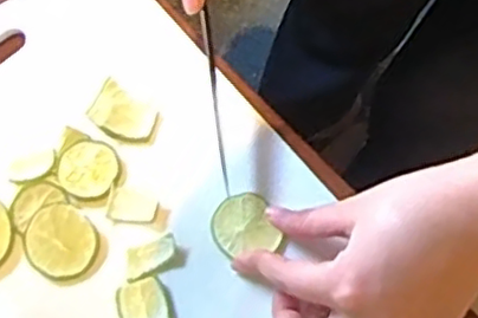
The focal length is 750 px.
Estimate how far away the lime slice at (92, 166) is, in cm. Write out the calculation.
Opposite edges: (56, 169), (120, 169)
True size ≈ 3.6 cm
Apparent size = 120 - 56 = 64 px
Distance = focal length × true size / apparent size = 750 × 3.6 / 64 = 42.2 cm
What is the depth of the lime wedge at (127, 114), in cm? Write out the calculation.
Opposite edges: (95, 96), (154, 134)
True size ≈ 4.1 cm
Apparent size = √((154 - 95)² + (134 - 96)²) = 70 px
Distance = focal length × true size / apparent size = 750 × 4.1 / 70 = 43.9 cm
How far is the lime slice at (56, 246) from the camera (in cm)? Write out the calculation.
Opposite edges: (60, 203), (60, 280)
True size ≈ 4.3 cm
Apparent size = 280 - 203 = 77 px
Distance = focal length × true size / apparent size = 750 × 4.3 / 77 = 41.9 cm
